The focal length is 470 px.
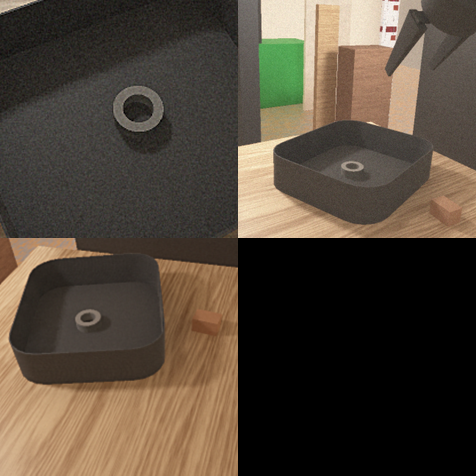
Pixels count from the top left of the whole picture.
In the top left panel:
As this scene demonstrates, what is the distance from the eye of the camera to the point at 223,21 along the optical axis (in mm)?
537

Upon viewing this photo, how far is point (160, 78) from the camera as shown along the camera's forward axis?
514 millimetres

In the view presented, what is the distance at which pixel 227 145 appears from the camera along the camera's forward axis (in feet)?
1.59

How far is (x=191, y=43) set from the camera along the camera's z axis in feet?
1.75

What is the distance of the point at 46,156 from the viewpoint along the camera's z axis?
474mm

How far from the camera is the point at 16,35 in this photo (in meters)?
0.49

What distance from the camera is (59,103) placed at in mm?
498

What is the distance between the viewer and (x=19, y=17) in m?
0.47
